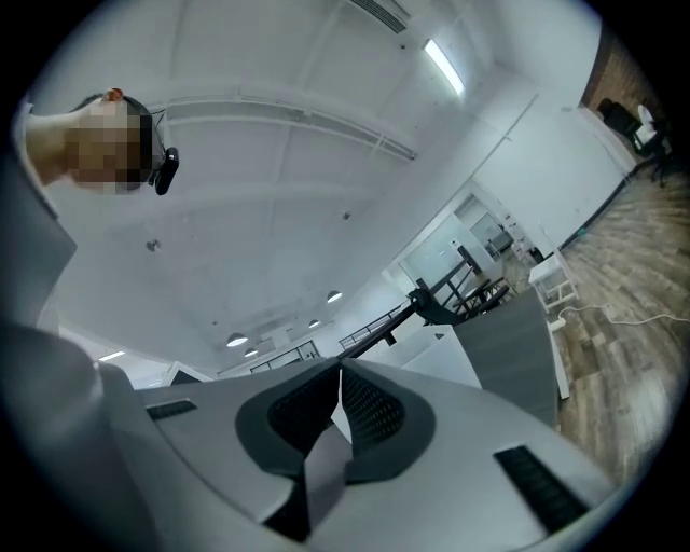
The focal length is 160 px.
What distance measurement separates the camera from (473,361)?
492 millimetres

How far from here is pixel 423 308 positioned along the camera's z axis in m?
1.207

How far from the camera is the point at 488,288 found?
1156 mm

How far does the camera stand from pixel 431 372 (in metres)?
0.315
